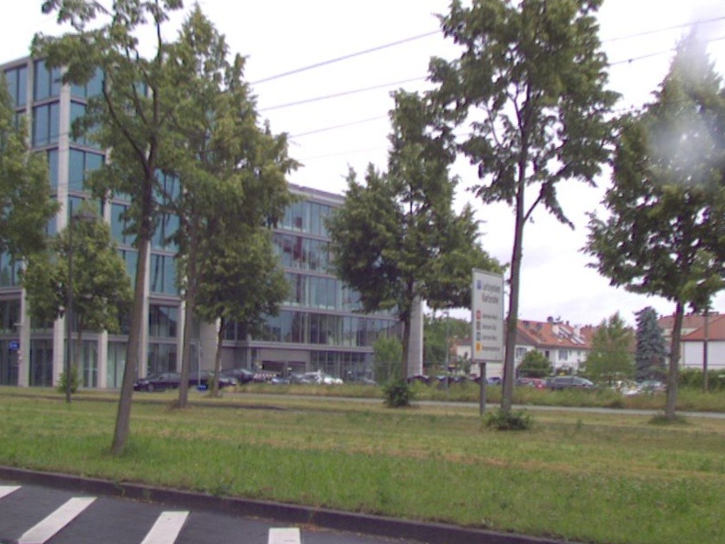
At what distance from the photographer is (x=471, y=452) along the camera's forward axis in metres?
13.9

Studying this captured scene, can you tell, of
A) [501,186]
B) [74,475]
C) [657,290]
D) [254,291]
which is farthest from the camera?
[254,291]

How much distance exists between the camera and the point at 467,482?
949 cm

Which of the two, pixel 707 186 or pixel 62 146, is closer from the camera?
pixel 707 186

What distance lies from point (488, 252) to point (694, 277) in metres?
7.40

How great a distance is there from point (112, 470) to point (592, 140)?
1472 cm

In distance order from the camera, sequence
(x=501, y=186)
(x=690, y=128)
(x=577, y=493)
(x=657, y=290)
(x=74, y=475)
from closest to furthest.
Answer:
(x=577, y=493), (x=74, y=475), (x=690, y=128), (x=501, y=186), (x=657, y=290)

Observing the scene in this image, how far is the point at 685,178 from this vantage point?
1254 inches

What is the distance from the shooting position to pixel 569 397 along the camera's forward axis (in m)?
42.1

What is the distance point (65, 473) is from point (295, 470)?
2.61 meters

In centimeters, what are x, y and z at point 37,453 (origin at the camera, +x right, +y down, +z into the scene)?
(-408, 220, 1111)

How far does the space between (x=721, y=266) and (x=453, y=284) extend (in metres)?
8.88

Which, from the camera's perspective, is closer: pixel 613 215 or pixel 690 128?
pixel 690 128

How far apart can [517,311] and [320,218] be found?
16.2m

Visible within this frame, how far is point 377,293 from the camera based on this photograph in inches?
1401

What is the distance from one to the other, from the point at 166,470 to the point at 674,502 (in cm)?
514

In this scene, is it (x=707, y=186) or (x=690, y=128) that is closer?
(x=690, y=128)

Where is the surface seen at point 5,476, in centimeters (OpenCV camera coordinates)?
(-406, 226, 1005)

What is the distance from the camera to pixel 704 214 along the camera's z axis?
30.7 meters

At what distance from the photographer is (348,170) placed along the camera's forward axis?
34824mm

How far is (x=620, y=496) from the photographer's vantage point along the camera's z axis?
345 inches

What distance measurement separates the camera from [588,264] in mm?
31896

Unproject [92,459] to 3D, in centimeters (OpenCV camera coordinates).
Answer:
(-328, 220, 1079)
